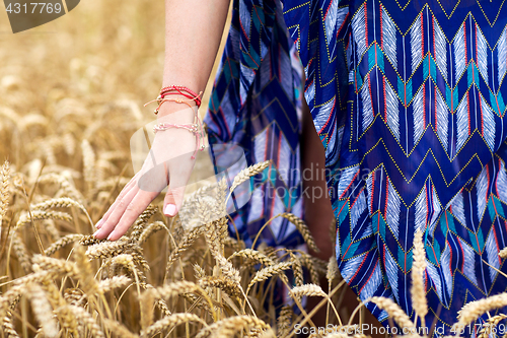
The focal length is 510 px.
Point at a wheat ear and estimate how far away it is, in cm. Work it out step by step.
Location: (419, 277)
Opposite edges: (418, 229), (423, 325)
Apparent span = sqrt((423 - 418)**2 + (325 - 229)**2) = 96 px
Physical span ~ 9.5 cm
Distance = focal length * physical span / apparent span = 510 * 9.5 / 96 = 50.5 cm
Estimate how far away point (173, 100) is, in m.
0.703
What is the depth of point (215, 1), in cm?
71.1
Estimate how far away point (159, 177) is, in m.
0.682
